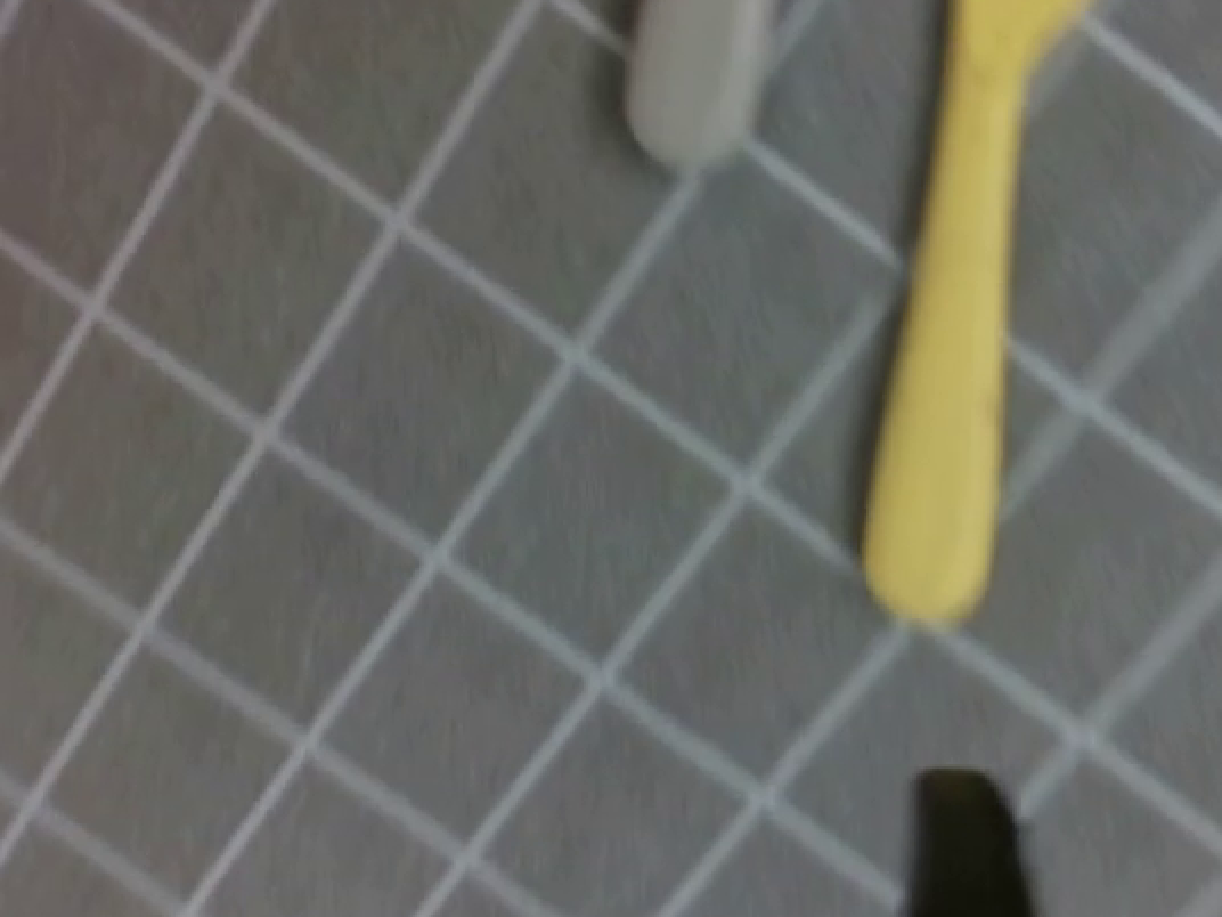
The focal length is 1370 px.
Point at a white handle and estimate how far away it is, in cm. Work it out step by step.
Pixel: (707, 17)
Edge pixels: (634, 49), (765, 70)
Size in the image = √((765 − 634)² + (70 − 49)²) = 133 px
True size ≈ 2.4 cm
Distance = focal length × true size / size in the image = 1370 × 2.4 / 133 = 24.7 cm
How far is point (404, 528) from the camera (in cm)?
27.9
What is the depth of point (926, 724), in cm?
27.5
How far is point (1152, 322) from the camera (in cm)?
25.3
